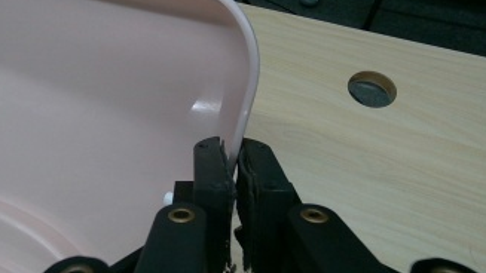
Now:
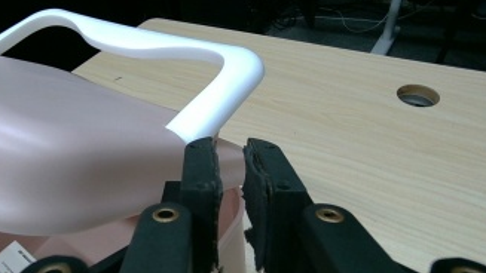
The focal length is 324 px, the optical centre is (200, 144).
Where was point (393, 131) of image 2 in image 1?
[342, 148]
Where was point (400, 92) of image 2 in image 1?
[351, 82]
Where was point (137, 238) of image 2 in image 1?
on the gripper
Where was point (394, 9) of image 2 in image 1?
out of view
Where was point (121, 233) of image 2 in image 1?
out of view
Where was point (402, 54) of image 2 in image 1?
out of view
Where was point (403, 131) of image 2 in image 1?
[354, 147]
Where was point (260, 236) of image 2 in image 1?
on the gripper
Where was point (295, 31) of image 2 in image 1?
out of view
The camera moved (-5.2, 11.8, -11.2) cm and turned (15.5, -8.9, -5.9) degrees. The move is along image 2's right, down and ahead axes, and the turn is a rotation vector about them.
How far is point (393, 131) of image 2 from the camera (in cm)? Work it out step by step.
Same point in image 1: (342, 148)
Lens distortion: small
With the camera's turn undone = (342, 148) rotated by (-15.5, 8.9, 5.9) degrees = (410, 263)
Shift in y = 263 - 131 = 132 px
Pixels from centre = 263 - 144 = 119 px
Depth = (focal length · move down - pixels from centre · move ahead) / shift = (324 · 11.8 - 119 · (-11.2)) / 132 = (3823.2 - (-1332.8)) / 132 = 5156 / 132 = 39.1 cm
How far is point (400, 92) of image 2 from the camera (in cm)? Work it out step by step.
Same point in image 1: (351, 82)
Lens distortion: small
With the camera's turn undone = (351, 82) rotated by (-15.5, 8.9, 5.9) degrees = (418, 189)
Shift in y = 189 - 92 = 97 px
Pixels from centre = 189 - 144 = 45 px
Depth = (focal length · move down - pixels from centre · move ahead) / shift = (324 · 11.8 - 45 · (-11.2)) / 97 = (3823.2 - (-504)) / 97 = 4327.2 / 97 = 44.6 cm
